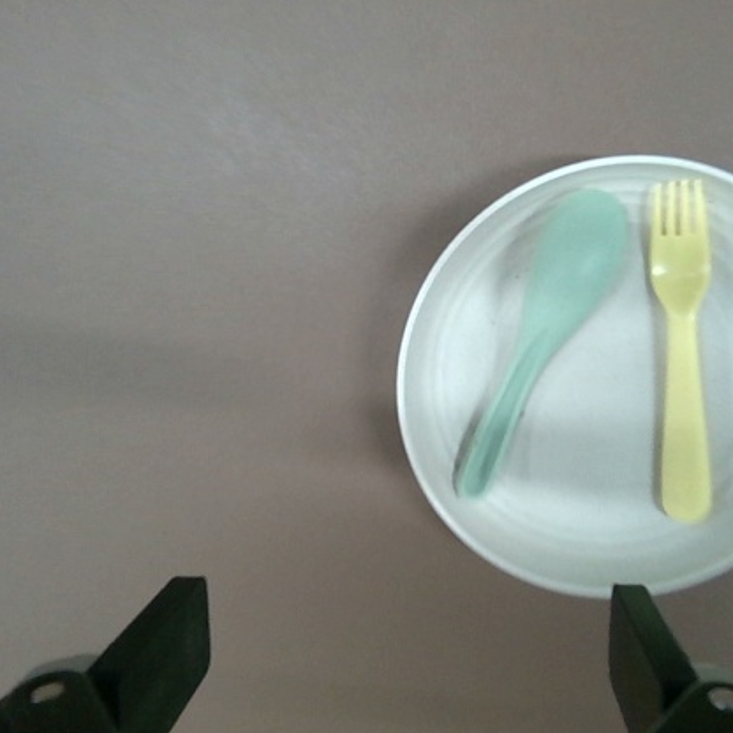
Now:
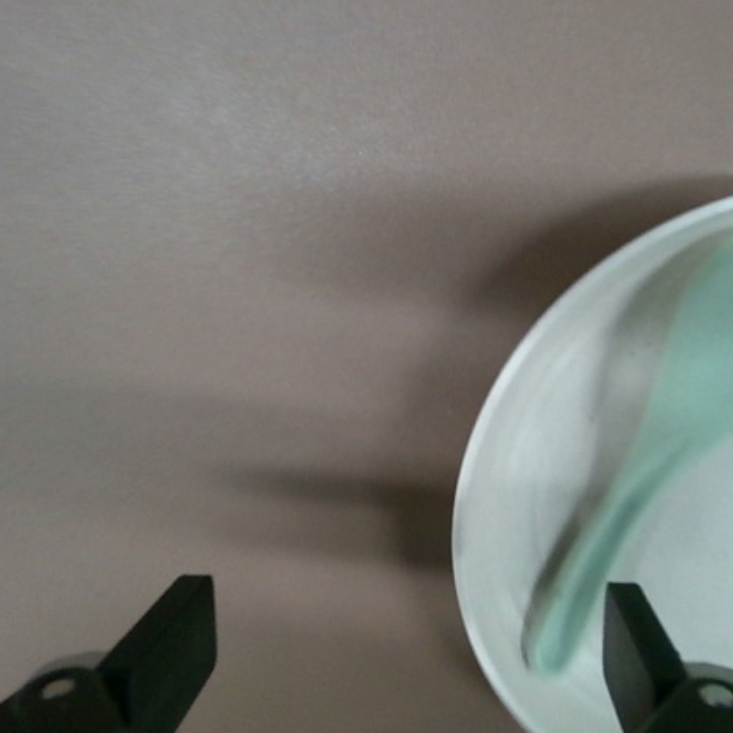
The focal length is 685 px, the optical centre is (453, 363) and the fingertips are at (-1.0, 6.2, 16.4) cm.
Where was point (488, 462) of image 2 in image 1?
[422, 352]
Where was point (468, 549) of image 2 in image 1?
[411, 411]
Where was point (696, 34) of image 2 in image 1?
[547, 64]
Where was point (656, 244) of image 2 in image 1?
[521, 200]
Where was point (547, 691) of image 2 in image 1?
[471, 511]
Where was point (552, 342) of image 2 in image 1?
[456, 271]
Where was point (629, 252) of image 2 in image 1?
[501, 205]
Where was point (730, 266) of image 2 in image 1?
[570, 213]
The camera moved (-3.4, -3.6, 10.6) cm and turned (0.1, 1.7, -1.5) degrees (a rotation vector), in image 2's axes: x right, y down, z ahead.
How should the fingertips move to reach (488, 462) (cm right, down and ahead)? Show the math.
Same point in image 1: (422, 352)
Lens distortion: small
Corrected for the turn = (422, 352) rotated by (-0.1, -1.7, 1.5) degrees = (402, 352)
Parallax in y = 352 − 462 = -110 px
Pixels from centre = 352 − 363 = -11 px
Depth = (focal length × move down − pixels from centre × move ahead) ÷ parallax = (685 × (-3.6) − (-11) × 10.6) ÷ (-110) = (-2466 − (-116.6)) ÷ (-110) = -2349.4 ÷ (-110) = 21.4 cm
Right of the camera = (x − centre x) × depth ÷ focal length = (488 − 453) × 21.4 ÷ 685 = 1.1 cm
Down from the camera = (y − centre y) × depth ÷ focal length = (462 − 363) × 21.4 ÷ 685 = 3.1 cm
From the fingertips = (right, down, depth) − fingertips = (1.1, 3.1, 21.4) − (-1.0, 6.2, 16.4) = (2.1, -3.1, 5.0) cm
Between the fingers? no
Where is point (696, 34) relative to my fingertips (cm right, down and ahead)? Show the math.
Same point in image 1: (547, 64)
Lens distortion: small
Corrected for the turn = (547, 64) rotated by (-0.1, -1.7, 1.5) degrees = (534, 69)
Parallax in x = 534 − 696 = -162 px
Pixels from centre = 534 − 453 = 81 px
Depth = (focal length × move right − pixels from centre × move ahead) ÷ parallax = (685 × (-3.4) − 81 × 10.6) ÷ (-162) = (-2329 − 858.6) ÷ (-162) = -3187.6 ÷ (-162) = 19.7 cm
Right of the camera ≈ 7.1 cm
Down from the camera ≈ -9.6 cm
From the fingertips = (right, down, depth) − fingertips = (7.1, -9.6, 19.7) − (-1.0, 6.2, 16.4) = (8.1, -15.8, 3.3) cm
Between the fingers? no
